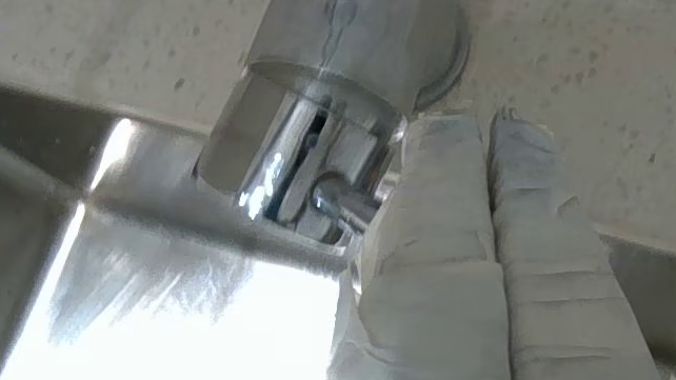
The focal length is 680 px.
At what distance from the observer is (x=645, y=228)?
8.61 inches

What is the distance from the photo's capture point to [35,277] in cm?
46.6

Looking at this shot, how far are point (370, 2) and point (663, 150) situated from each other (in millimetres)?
119

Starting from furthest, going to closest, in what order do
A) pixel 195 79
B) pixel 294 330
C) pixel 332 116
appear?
pixel 294 330, pixel 195 79, pixel 332 116

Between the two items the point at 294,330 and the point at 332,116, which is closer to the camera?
the point at 332,116

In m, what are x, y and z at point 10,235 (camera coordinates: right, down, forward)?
(-0.201, 0.028, 0.443)

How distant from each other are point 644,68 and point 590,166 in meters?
0.041

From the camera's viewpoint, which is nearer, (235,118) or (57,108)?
(235,118)

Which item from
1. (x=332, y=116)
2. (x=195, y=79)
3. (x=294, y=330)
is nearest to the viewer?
(x=332, y=116)

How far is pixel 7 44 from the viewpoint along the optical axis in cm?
27.9

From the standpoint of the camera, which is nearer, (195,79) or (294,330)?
(195,79)

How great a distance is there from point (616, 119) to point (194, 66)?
0.156 m

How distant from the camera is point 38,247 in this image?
0.463 meters

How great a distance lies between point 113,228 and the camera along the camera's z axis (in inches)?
18.18

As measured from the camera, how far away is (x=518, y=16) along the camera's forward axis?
240 millimetres

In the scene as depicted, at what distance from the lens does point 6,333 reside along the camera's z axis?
46.3cm

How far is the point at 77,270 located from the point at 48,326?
4.0 cm

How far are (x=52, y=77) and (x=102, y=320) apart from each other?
22.7 cm

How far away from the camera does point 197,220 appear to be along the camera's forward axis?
0.448 meters

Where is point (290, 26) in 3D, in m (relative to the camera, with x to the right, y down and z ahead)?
(-0.012, -0.043, 0.179)

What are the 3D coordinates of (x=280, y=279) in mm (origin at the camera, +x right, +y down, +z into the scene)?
(-35, 56, 437)

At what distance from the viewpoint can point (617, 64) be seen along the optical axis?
23.0cm

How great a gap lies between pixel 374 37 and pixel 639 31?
113 millimetres
